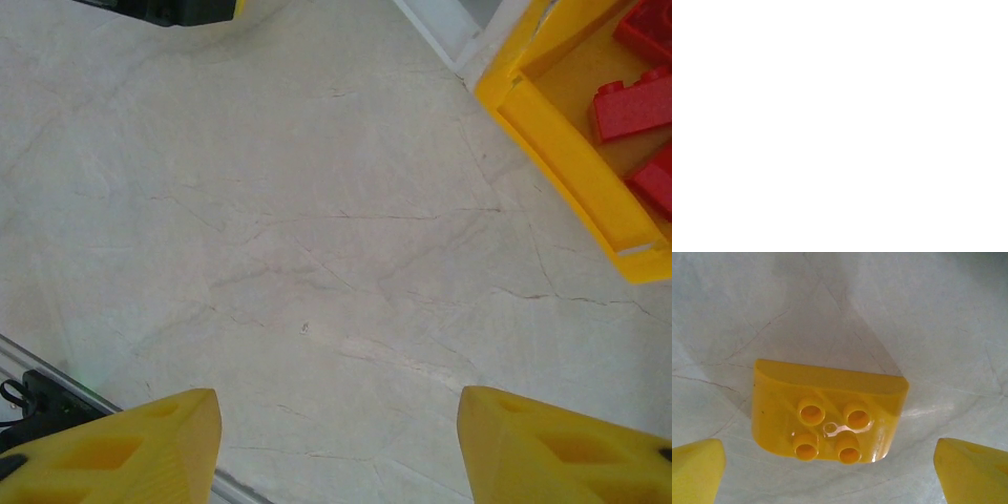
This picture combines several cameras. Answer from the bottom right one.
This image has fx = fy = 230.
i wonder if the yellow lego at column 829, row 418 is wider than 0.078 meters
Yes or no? no
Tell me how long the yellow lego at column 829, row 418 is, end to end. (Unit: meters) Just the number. 0.057
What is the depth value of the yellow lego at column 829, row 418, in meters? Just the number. 0.082
